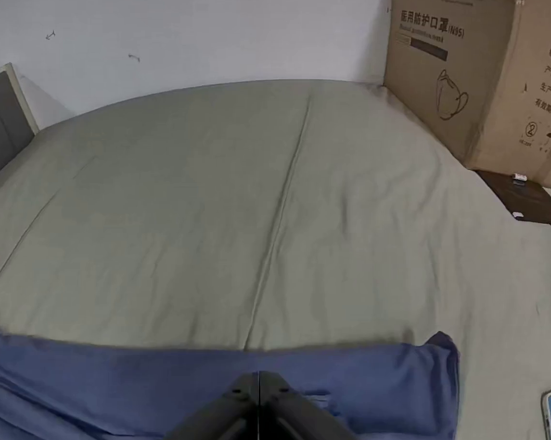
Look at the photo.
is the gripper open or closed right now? The gripper looks closed, with its black fingers together.
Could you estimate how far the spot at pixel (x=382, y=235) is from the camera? 35.9 centimeters
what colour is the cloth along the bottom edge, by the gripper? dark blue
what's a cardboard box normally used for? It's normally used for packing, shipping or storing goods.
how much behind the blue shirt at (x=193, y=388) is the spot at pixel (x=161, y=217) 17.9 centimeters
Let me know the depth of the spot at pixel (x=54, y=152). 65.6 centimeters
